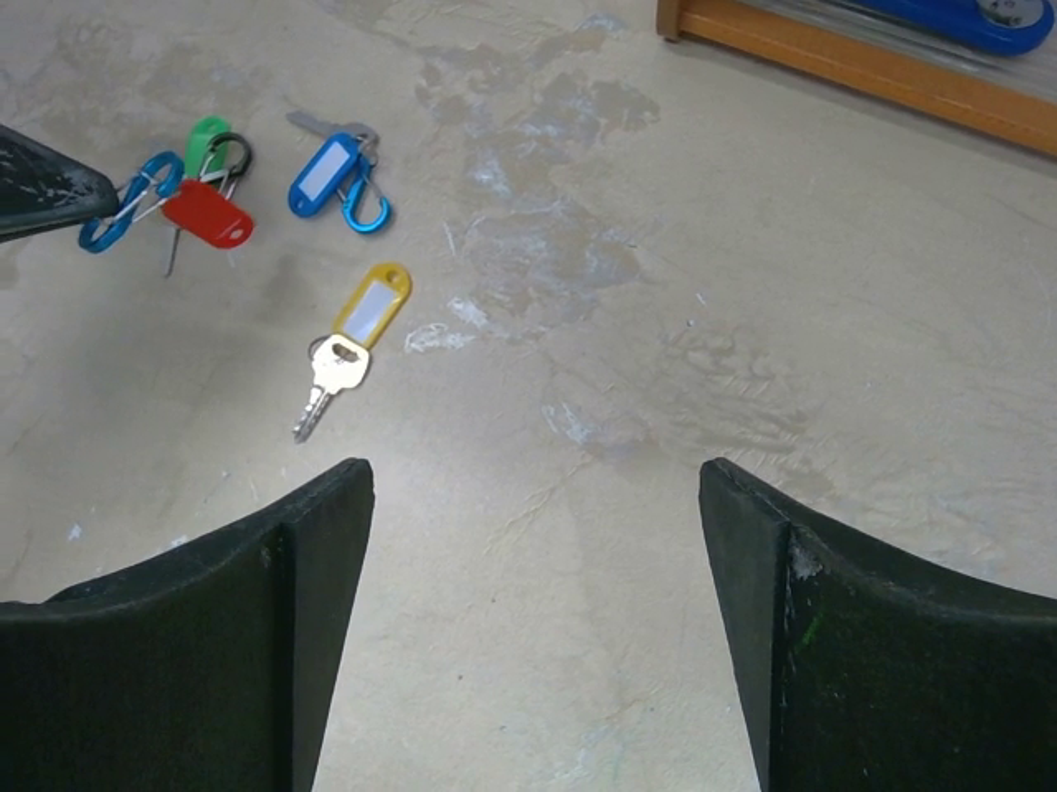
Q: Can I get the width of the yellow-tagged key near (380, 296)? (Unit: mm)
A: 21 mm
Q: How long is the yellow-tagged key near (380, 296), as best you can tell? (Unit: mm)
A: 42 mm
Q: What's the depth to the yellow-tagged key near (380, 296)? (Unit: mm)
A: 313 mm
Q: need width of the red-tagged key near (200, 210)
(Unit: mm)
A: 20 mm
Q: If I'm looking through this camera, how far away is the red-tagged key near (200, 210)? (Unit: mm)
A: 262 mm
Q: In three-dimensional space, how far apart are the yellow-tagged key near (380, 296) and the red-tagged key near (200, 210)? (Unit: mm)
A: 84 mm
